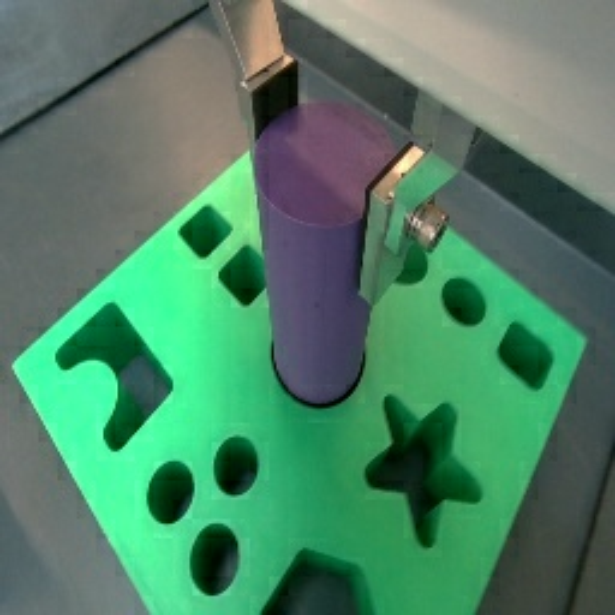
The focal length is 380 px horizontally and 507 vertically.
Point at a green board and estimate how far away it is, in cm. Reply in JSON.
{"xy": [219, 491], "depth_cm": 17.7}
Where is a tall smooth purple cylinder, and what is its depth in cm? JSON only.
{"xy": [315, 164], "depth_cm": 12.3}
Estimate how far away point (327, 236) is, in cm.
11.4
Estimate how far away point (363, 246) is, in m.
0.122
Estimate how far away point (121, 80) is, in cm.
39.2
